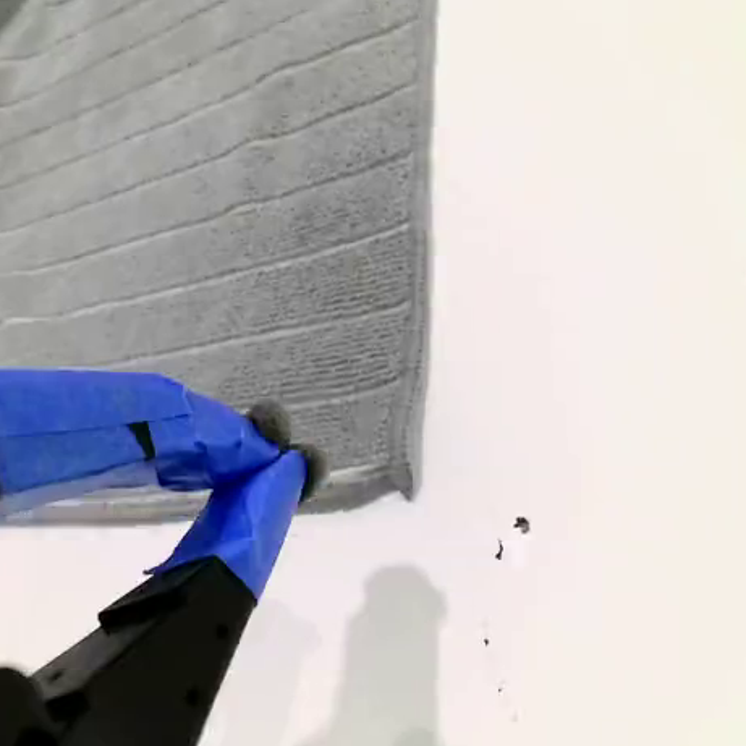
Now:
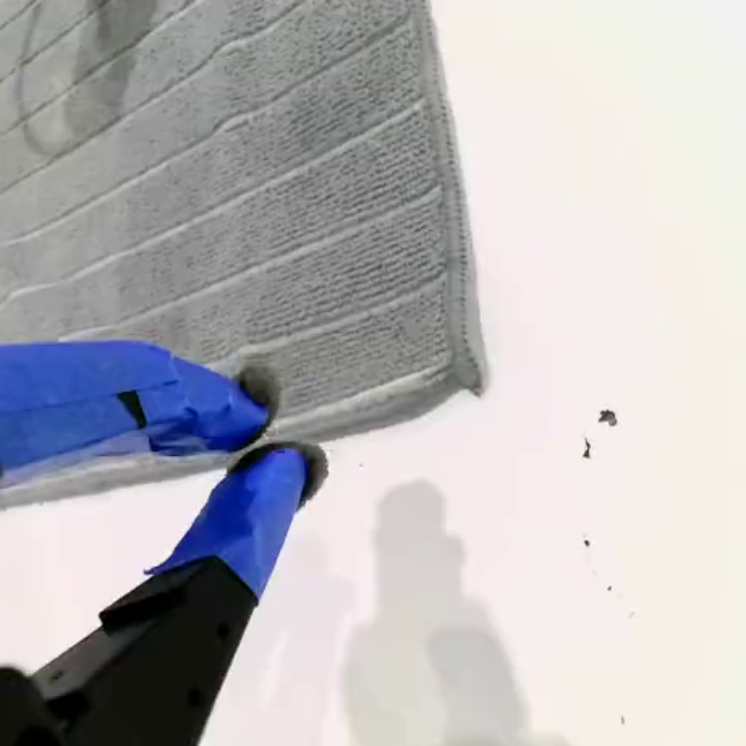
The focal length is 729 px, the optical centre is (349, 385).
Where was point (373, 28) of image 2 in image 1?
[379, 154]
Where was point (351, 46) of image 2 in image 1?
[358, 165]
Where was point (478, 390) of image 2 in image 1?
[408, 494]
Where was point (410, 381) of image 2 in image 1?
[349, 473]
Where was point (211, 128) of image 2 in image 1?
[222, 209]
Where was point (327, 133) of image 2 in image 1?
[322, 235]
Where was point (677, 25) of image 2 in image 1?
[633, 205]
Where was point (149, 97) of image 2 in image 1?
[174, 171]
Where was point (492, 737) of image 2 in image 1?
out of view
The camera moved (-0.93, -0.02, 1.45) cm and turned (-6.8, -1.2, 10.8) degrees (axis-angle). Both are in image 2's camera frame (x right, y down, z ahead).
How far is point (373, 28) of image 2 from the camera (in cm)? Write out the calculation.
Match in image 1: (379, 154)
Lens distortion: small
With the camera's turn undone = (379, 154) rotated by (6.8, 1.2, -10.8) degrees = (342, 52)
Parallax in x = 342 - 373 = -31 px
Pixels from centre = 342 - 349 = -7 px
Depth = (focal length * move right - pixels from centre * move ahead) / parallax = (729 * (-0.93) - (-7) * 1.45) / (-31) = (-677.97 - (-10.15)) / (-31) = -667.82 / (-31) = 21.5 cm
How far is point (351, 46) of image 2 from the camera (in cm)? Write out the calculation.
Match in image 1: (358, 165)
Lens distortion: small
With the camera's turn undone = (358, 165) rotated by (6.8, 1.2, -10.8) degrees = (322, 68)
Parallax in x = 322 - 351 = -29 px
Pixels from centre = 322 - 349 = -27 px
Depth = (focal length * move right - pixels from centre * move ahead) / parallax = (729 * (-0.93) - (-27) * 1.45) / (-29) = (-677.97 - (-39.15)) / (-29) = -638.82 / (-29) = 22.0 cm
